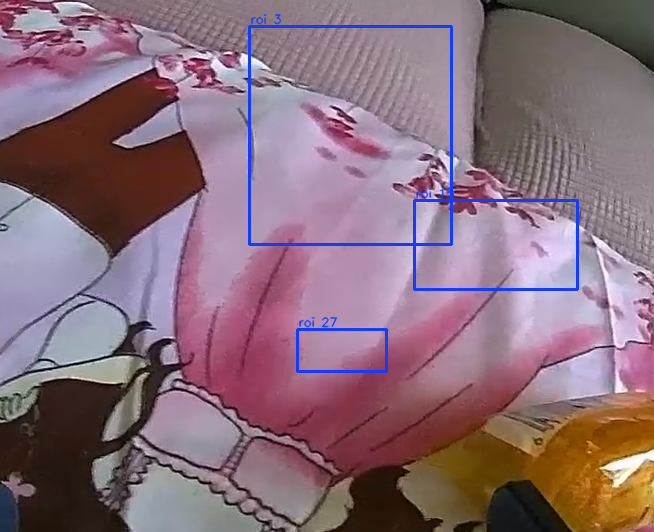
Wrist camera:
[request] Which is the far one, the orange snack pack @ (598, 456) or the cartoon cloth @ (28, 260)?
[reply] the cartoon cloth
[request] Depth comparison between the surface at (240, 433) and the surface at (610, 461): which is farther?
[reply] the surface at (240, 433)
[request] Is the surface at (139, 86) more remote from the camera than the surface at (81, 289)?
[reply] yes
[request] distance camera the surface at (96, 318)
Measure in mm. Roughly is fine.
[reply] approximately 170 mm
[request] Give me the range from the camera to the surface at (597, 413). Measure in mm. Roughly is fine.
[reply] approximately 155 mm
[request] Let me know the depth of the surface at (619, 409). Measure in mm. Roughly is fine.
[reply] approximately 159 mm
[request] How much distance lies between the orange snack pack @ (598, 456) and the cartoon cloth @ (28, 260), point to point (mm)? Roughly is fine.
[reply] approximately 187 mm
